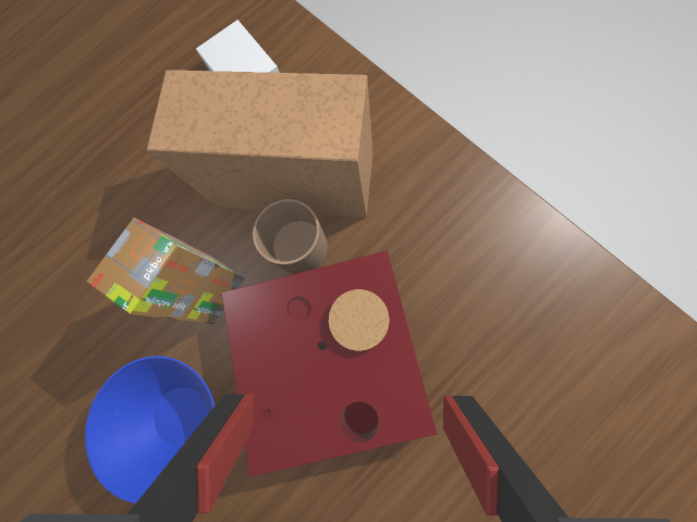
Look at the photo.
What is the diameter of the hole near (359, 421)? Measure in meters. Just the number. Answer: 0.027
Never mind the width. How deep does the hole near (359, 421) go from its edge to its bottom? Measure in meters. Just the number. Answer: 0.027
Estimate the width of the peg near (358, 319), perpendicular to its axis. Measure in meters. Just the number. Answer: 0.044
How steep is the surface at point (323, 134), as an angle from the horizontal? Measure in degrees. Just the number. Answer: 0
